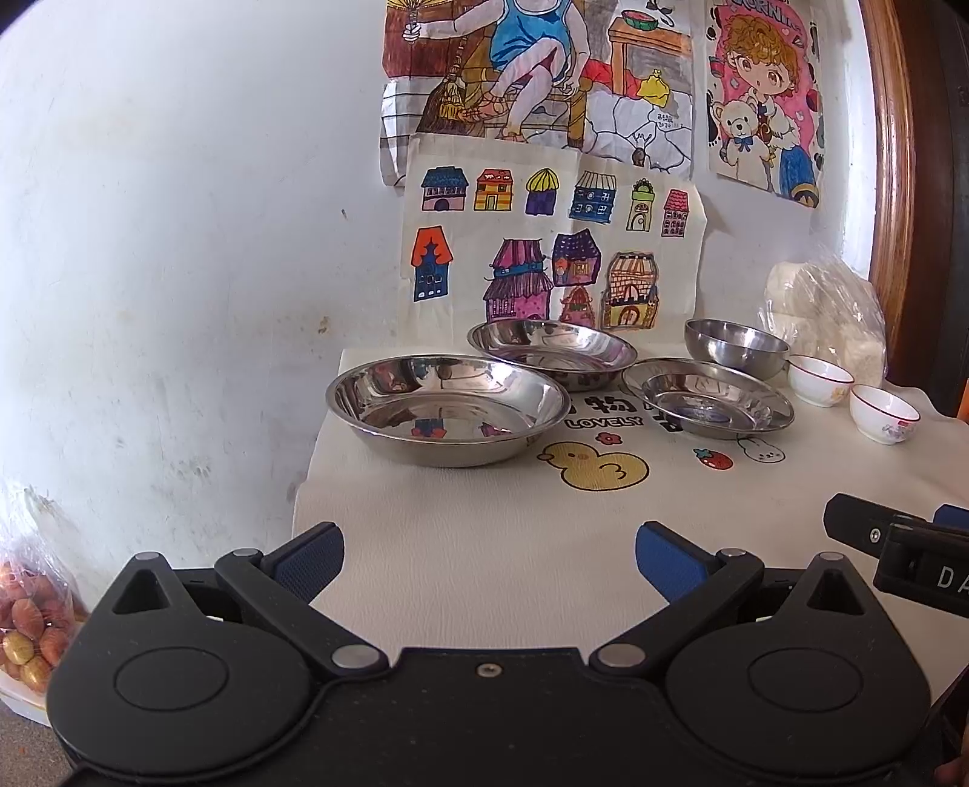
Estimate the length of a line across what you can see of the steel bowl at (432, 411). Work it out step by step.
Actual size ≈ 14.9 cm
Edge pixels: (332, 411), (567, 411)
Size in pixels = 567 - 332 = 235 px
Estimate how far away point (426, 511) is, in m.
0.238
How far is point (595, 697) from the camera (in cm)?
5.1
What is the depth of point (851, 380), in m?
0.376
